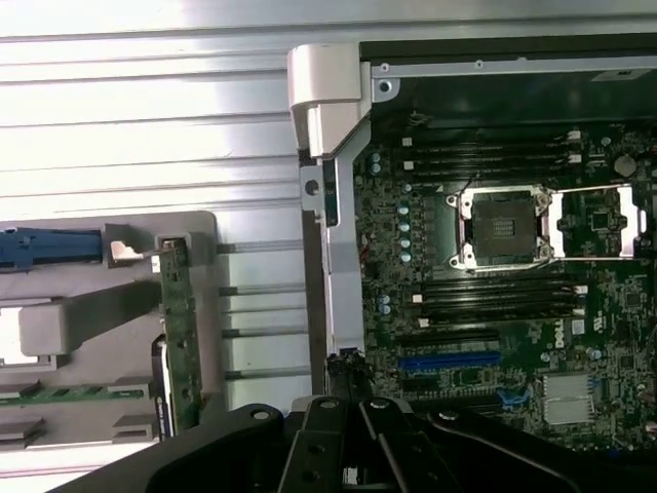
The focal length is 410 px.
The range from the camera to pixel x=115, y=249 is 33.9 cm.
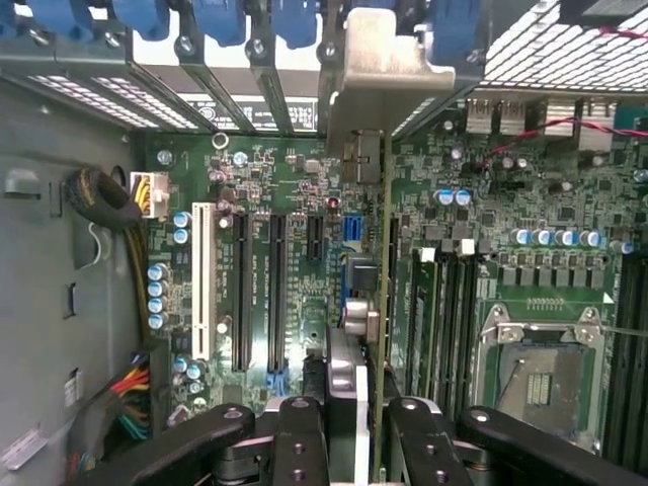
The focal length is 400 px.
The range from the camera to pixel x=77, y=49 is 11.1 cm.
